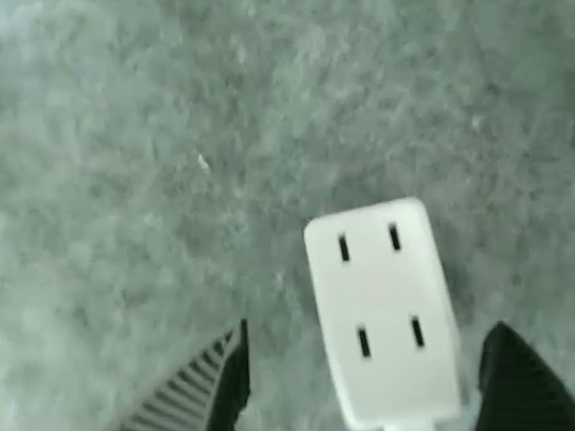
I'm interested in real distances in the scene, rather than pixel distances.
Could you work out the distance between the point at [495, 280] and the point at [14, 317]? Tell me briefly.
Straight line: 11.9cm.
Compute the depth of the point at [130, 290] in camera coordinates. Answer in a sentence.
The depth is 11.9cm.
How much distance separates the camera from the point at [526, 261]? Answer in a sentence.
Its depth is about 11.6cm.
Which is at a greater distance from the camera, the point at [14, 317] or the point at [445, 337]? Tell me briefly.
The point at [14, 317].
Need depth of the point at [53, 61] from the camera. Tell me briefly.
About 10.3cm.
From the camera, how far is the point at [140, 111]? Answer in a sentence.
It's 10.5cm away.
